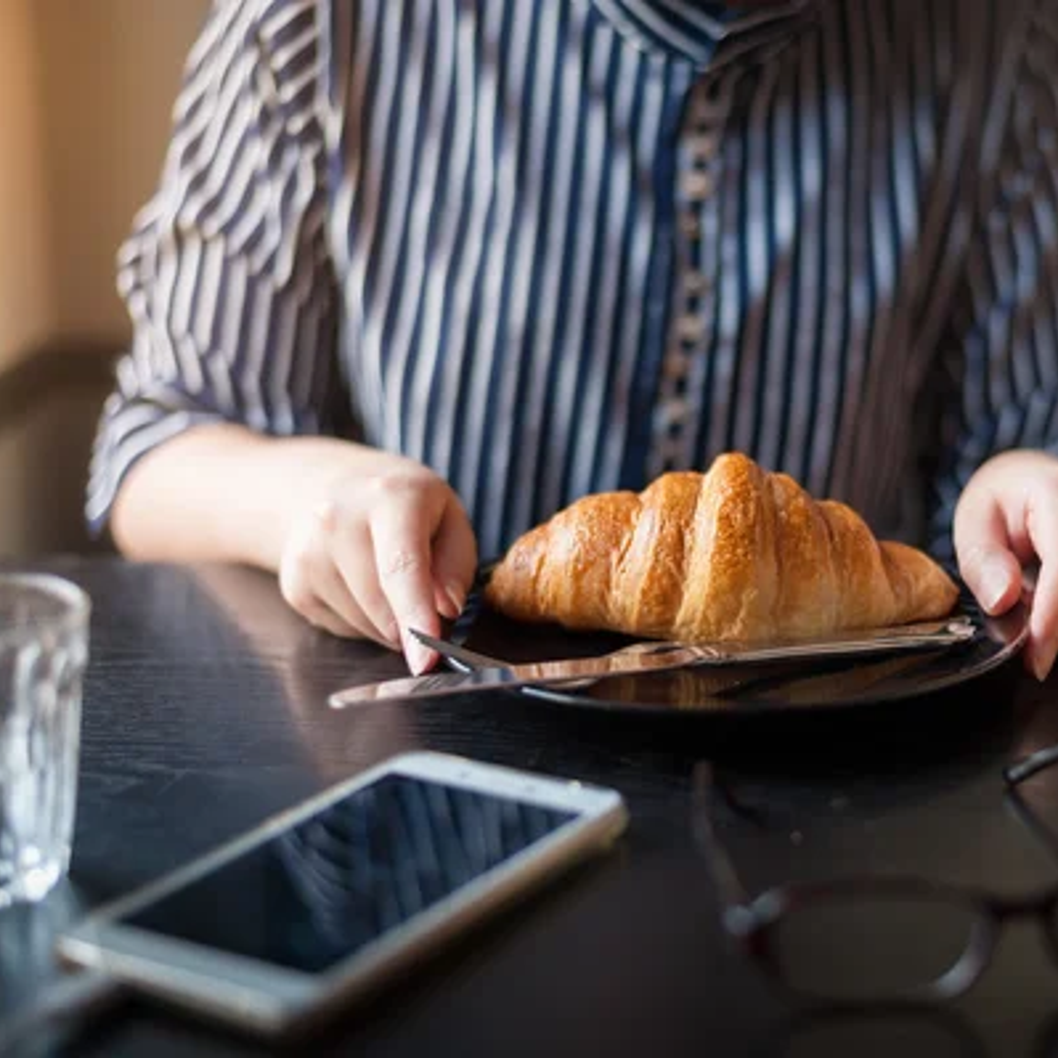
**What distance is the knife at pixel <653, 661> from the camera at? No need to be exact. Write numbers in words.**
eighty-three centimetres

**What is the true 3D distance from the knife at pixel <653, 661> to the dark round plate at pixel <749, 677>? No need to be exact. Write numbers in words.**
three centimetres

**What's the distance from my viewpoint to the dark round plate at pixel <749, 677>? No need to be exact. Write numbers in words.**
eighty-three centimetres

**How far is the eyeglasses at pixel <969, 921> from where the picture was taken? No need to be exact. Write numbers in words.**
sixty-eight centimetres

